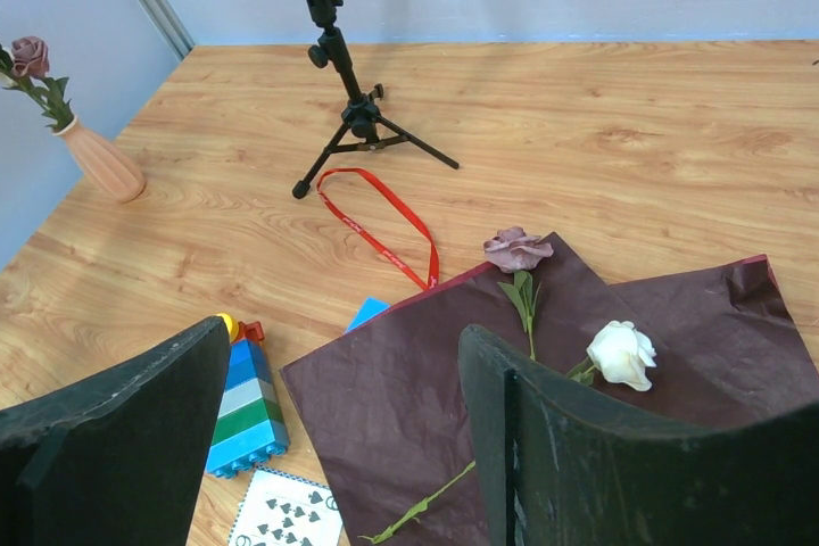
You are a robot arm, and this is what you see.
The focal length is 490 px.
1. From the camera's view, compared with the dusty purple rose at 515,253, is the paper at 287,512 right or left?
Left.
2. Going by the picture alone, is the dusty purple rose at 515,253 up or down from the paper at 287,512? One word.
Up.
